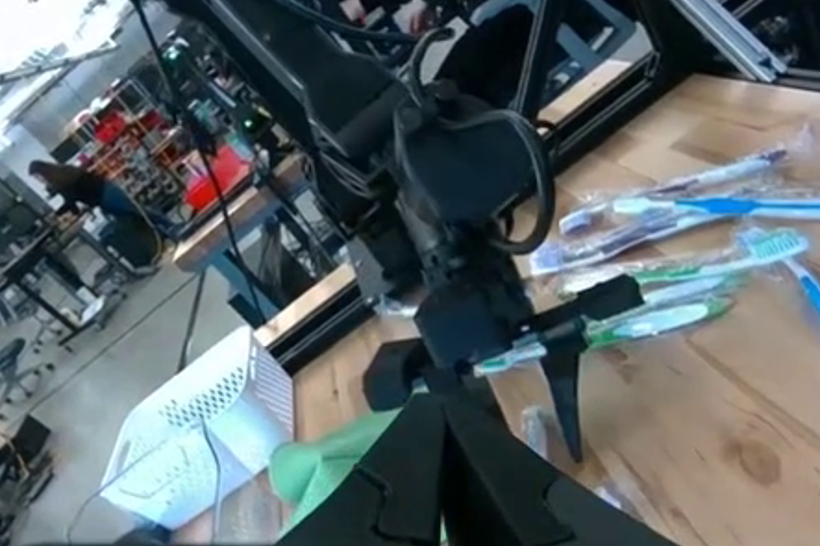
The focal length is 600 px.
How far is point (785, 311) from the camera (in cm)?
37.0
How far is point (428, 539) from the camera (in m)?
0.061
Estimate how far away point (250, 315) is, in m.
2.306
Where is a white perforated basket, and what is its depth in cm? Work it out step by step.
Pixel: (252, 397)
Endpoints: (113, 502), (285, 372)
Apparent size = √((285 − 113)² + (502 − 372)²) = 216 px
Physical size ≈ 22.1 cm
Distance = focal length × physical size ÷ apparent size = 600 × 22.1 ÷ 216 = 61.4 cm
